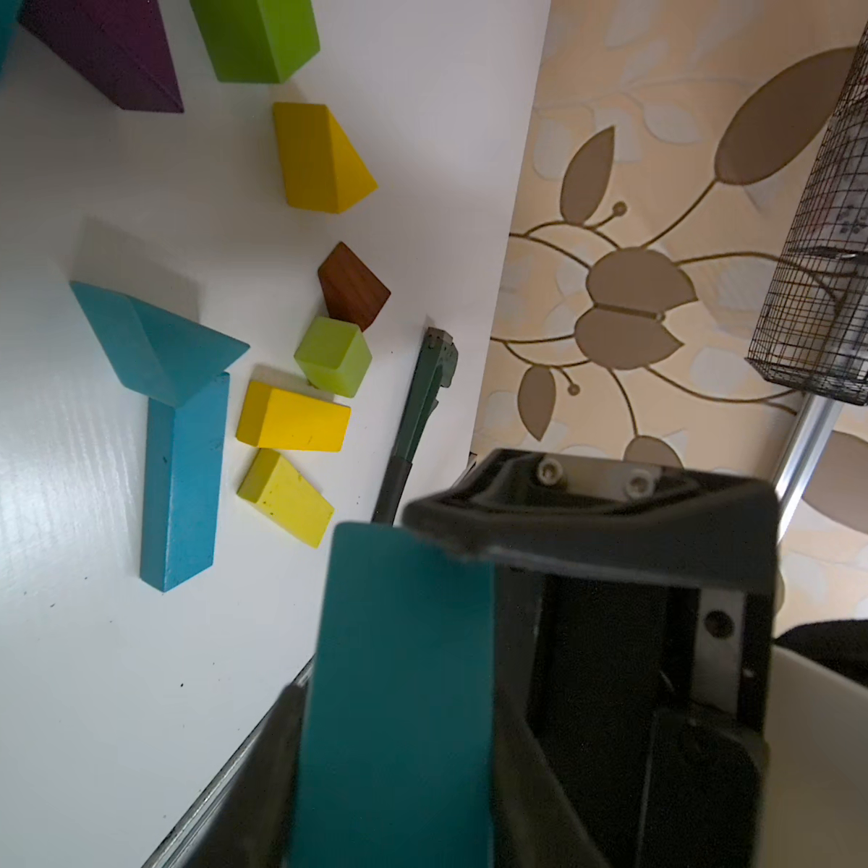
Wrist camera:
Q: Looking at this frame, how far are the fingertips from the brown block at pixel [352, 285]?
A: 9.1 inches
Q: What's the planar correction from the current tool axis to the green cube at pixel [335, 355]?
A: left by 1.3 inches; up by 0.1 inches
Q: Is the teal wedge at pixel [160, 341] inside 4 inches of the manipulator's finger tips? Reply YES or NO.
A: NO
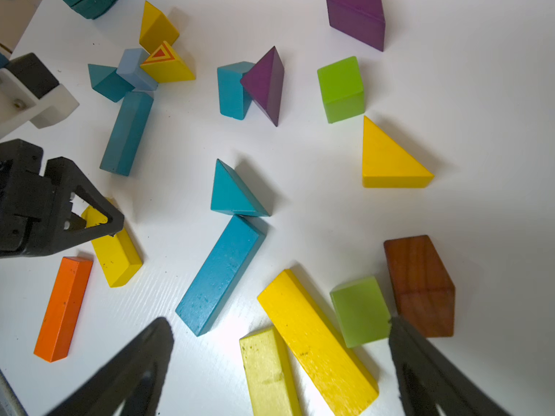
Q: Looking at this frame, how far are the fingertips from the orange bar at pixel [64, 308]?
A: 10.4 inches
Q: Is the green cube at pixel [361, 311] inside 4.2 inches of the manipulator's finger tips? Reply YES or NO.
A: YES
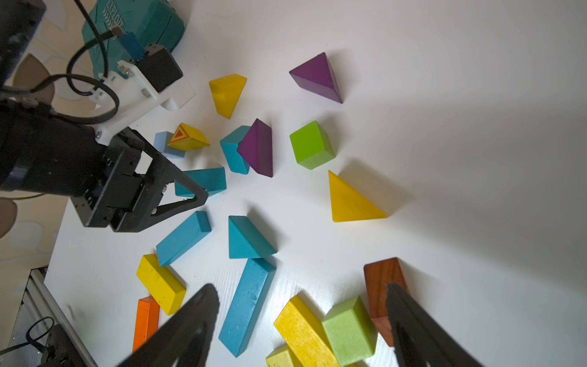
Q: Looking at this frame, how far are the fingertips from the brown block at pixel [379, 285]?
A: 3.8 inches
Q: Is the teal bar at pixel [247, 305] inside 2.3 inches of the manipulator's finger tips? Reply YES or NO.
A: NO
